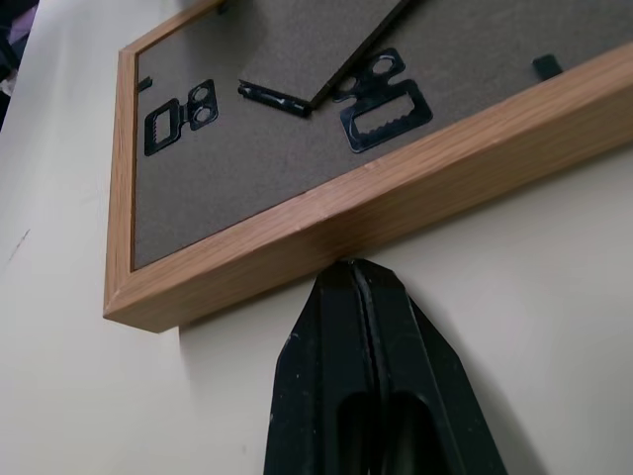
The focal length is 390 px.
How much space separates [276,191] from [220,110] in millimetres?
46

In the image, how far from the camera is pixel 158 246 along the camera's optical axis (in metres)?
0.102

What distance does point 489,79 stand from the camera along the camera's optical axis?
0.270 feet

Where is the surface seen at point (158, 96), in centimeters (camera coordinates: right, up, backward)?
(-5.5, 5.1, -14.1)

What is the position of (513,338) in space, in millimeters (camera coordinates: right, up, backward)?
(42, -21, -81)

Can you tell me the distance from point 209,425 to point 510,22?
0.122m

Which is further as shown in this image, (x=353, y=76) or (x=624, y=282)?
(x=353, y=76)

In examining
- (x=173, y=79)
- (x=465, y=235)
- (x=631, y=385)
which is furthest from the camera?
(x=173, y=79)

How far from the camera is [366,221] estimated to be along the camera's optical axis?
8.6 cm

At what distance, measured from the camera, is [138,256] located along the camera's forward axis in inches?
4.16

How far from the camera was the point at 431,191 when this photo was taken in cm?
8.2

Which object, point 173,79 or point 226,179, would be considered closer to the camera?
point 226,179

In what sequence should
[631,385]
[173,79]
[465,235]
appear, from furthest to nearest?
[173,79] → [465,235] → [631,385]

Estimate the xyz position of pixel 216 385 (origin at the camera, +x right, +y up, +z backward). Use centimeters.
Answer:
(-2.6, -4.0, -10.4)

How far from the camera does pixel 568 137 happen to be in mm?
78

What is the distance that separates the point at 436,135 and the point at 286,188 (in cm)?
3.5

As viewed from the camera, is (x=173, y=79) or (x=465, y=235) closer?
(x=465, y=235)

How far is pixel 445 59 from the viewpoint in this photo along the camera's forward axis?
0.091 metres

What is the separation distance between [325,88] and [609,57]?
0.062 meters

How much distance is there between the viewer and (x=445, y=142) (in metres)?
0.079

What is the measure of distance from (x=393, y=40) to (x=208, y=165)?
0.060 m

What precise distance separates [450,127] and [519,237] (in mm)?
31

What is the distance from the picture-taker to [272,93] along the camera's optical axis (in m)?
0.112
